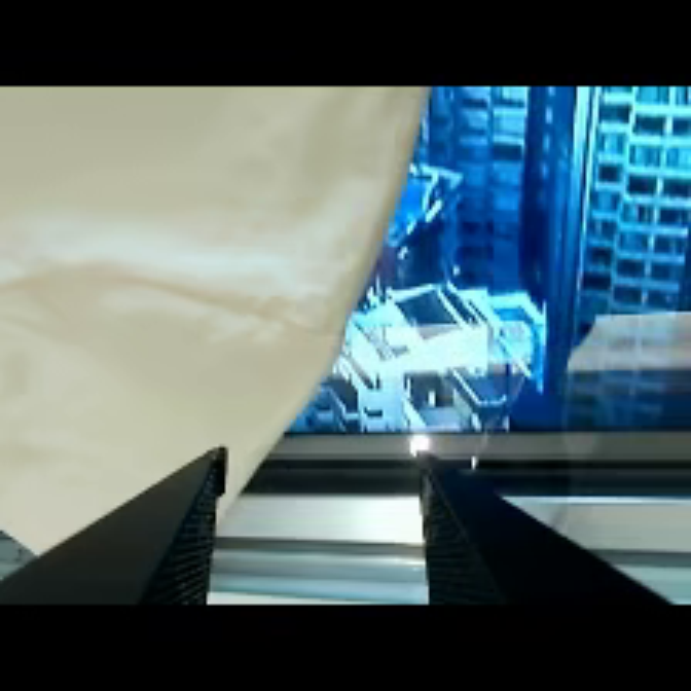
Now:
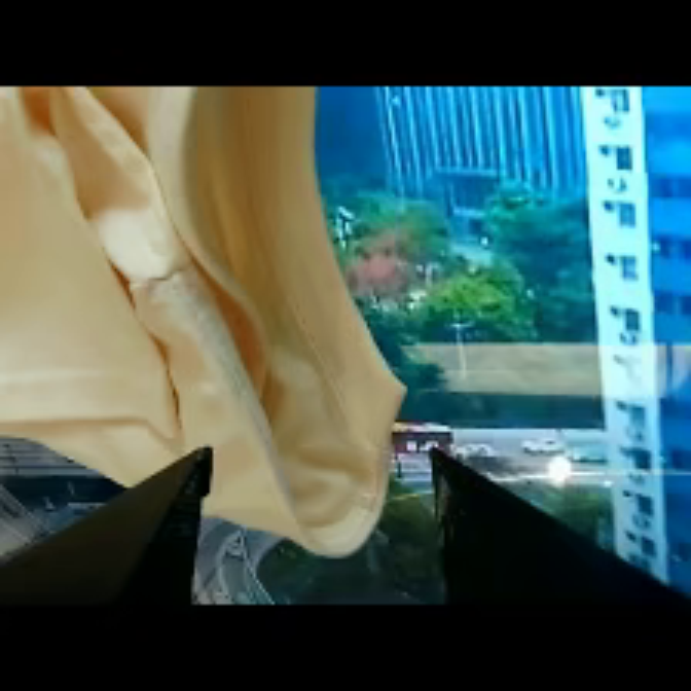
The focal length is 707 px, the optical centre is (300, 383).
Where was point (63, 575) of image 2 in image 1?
on the gripper
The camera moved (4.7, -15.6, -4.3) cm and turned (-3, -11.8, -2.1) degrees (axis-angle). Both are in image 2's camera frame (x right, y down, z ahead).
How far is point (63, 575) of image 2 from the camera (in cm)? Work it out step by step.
Match in image 1: it moves with the camera, so can't triangulate
Depth by eye ≈ 10.5 cm
